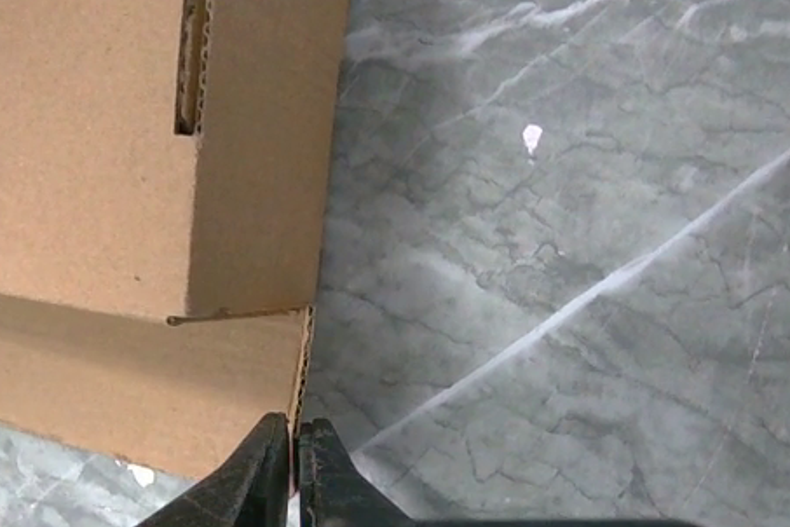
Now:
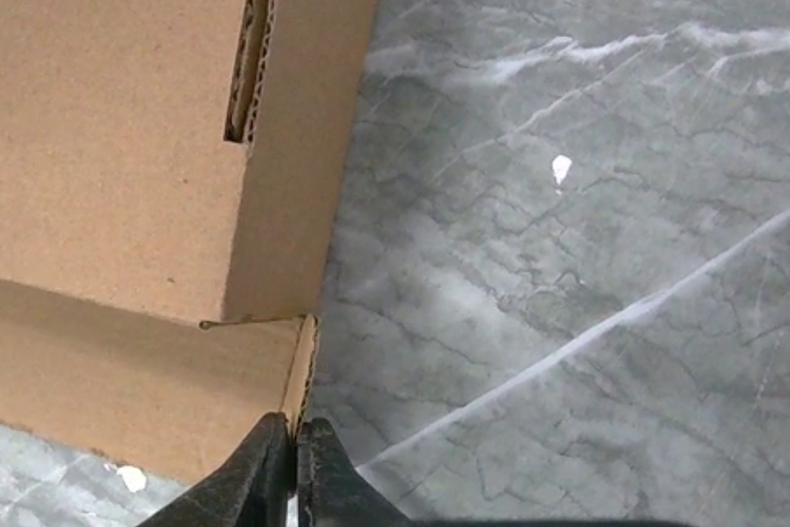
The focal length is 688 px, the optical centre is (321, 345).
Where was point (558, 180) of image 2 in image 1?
[530, 150]
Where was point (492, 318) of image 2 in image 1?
[473, 296]
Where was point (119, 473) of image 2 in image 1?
[129, 469]
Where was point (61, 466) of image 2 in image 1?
[78, 464]
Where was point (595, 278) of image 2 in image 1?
[574, 247]
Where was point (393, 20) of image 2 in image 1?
[357, 4]
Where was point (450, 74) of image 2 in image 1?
[416, 52]
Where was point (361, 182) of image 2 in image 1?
[336, 168]
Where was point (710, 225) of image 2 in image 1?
[690, 184]
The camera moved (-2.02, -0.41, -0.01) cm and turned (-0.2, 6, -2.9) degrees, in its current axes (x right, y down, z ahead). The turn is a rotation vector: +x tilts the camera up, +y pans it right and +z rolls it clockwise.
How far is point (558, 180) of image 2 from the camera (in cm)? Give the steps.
In image 1: (530, 150)
Lens distortion: small
Corrected for the turn = (530, 150) rotated by (0.2, -6, 2.9) degrees = (463, 161)
Shift in x = 463 - 558 = -95 px
Pixels from centre = 463 - 321 = 142 px
Depth = (focal length * move right - pixels from centre * move ahead) / shift = (688 * (-2.02) - 142 * (-0.01)) / (-95) = (-1389.76 - (-1.42)) / (-95) = -1388.34 / (-95) = 14.6 cm
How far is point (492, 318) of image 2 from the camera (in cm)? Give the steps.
In image 1: (473, 296)
Lens distortion: small
Corrected for the turn = (473, 296) rotated by (0.2, -6, 2.9) degrees = (401, 300)
Shift in x = 401 - 492 = -91 px
Pixels from centre = 401 - 321 = 80 px
Depth = (focal length * move right - pixels from centre * move ahead) / shift = (688 * (-2.02) - 80 * (-0.01)) / (-91) = (-1389.76 - (-0.8)) / (-91) = -1388.96 / (-91) = 15.3 cm
